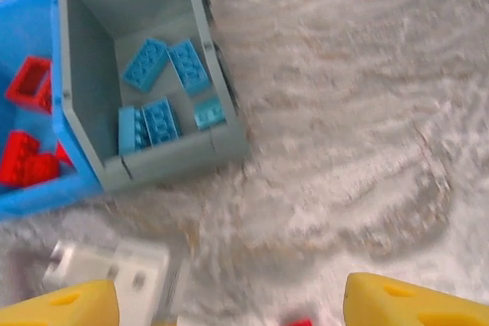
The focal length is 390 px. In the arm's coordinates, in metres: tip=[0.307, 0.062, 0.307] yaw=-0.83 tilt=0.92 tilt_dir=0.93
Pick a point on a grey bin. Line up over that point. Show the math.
Grey bin: at (156, 156)
Spot straight below the gripper: (306, 323)
Error right in the image ≈ -0.126 m
Error up in the image ≈ 0.154 m
Image right, in the arm's axes = (cos(yaw), sin(yaw)) = (cos(-0.83), sin(-0.83)) = (0.675, -0.738)
Image up, in the arm's axes = (-sin(yaw), cos(yaw)) = (0.738, 0.675)
Move = error right × image right + error up × image up = -0.126 × (0.675, -0.738) + 0.154 × (0.738, 0.675) = (0.029, 0.197) m
Goal = tip + move = (0.307, 0.062) + (0.029, 0.197) = (0.336, 0.259) m
Length of the move = √(0.029² + 0.197²) = 0.199 m
Lined up to begin with (within 0.02 m)? 0.199 ≥ 0.02, so no
